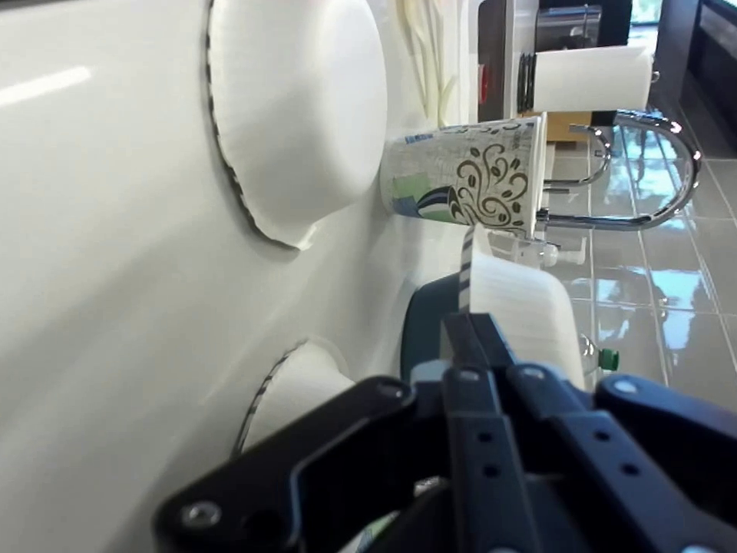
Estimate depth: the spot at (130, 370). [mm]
191

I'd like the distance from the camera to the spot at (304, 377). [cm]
30.1

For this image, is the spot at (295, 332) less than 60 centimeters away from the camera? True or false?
true

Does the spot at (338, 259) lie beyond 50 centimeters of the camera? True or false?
false

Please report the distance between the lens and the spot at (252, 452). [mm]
101

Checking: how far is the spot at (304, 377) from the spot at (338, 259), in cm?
9.5

